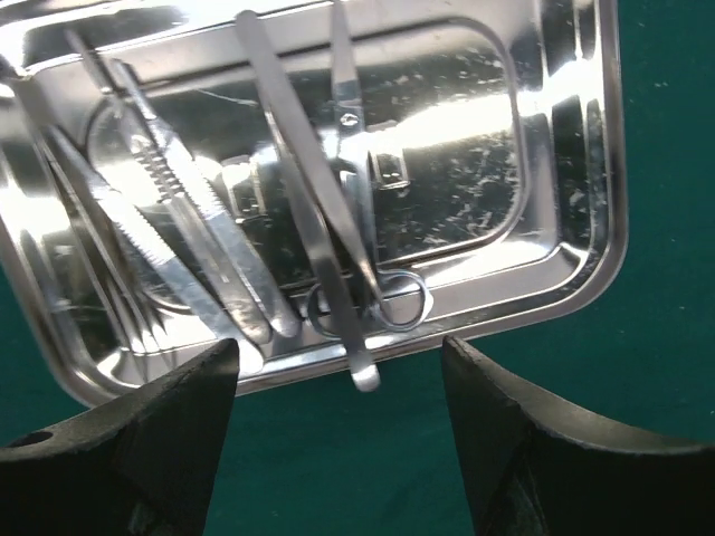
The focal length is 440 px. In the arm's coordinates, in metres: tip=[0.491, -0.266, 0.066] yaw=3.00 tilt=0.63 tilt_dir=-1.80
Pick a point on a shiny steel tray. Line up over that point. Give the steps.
Shiny steel tray: pixel (493, 101)
Going straight down, the gripper lands at: (337, 308)
Error right in the image ~ 0.063 m
Error up in the image ~ 0.086 m
Image right, in the arm's axes = (cos(yaw), sin(yaw)) = (cos(3.00), sin(3.00)) = (-0.990, 0.141)
Image up, in the arm's axes = (-sin(yaw), cos(yaw)) = (-0.141, -0.990)
Move = error right * image right + error up * image up = 0.063 * (-0.990, 0.141) + 0.086 * (-0.141, -0.990) = (-0.074, -0.076) m
Target = tip + move = (0.491, -0.266) + (-0.074, -0.076) = (0.417, -0.342) m
Length of the move = sqrt((-0.074)**2 + (-0.076)**2) = 0.106 m
Lined up before moving (within 0.02 m)? 0.106 >= 0.02, so no
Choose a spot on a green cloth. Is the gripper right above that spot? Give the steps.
Green cloth: pixel (326, 458)
Going straight down, the gripper lands at: (337, 308)
Error right in the image ~ -0.005 m
Error up in the image ~ -0.077 m
Image right, in the arm's axes = (cos(yaw), sin(yaw)) = (cos(3.00), sin(3.00)) = (-0.990, 0.141)
Image up, in the arm's axes = (-sin(yaw), cos(yaw)) = (-0.141, -0.990)
Move = error right * image right + error up * image up = -0.005 * (-0.990, 0.141) + (-0.077) * (-0.141, -0.990) = (0.016, 0.076) m
Target = tip + move = (0.491, -0.266) + (0.016, 0.076) = (0.507, -0.190) m
Length of the move = sqrt(0.016**2 + 0.076**2) = 0.078 m
Lined up (within 0.02 m)? 0.078 >= 0.02, so no
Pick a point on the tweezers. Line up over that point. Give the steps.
Tweezers: pixel (125, 217)
Going straight down, the gripper lands at: (337, 308)
Error right in the image ~ -0.085 m
Error up in the image ~ 0.038 m
Image right, in the arm's axes = (cos(yaw), sin(yaw)) = (cos(3.00), sin(3.00)) = (-0.990, 0.141)
Image up, in the arm's axes = (-sin(yaw), cos(yaw)) = (-0.141, -0.990)
Move = error right * image right + error up * image up = -0.085 * (-0.990, 0.141) + 0.038 * (-0.141, -0.990) = (0.079, -0.050) m
Target = tip + move = (0.491, -0.266) + (0.079, -0.050) = (0.570, -0.316) m
Length of the move = sqrt(0.079**2 + (-0.050)**2) = 0.093 m
Lined up before moving (within 0.02 m)? 0.093 >= 0.02, so no
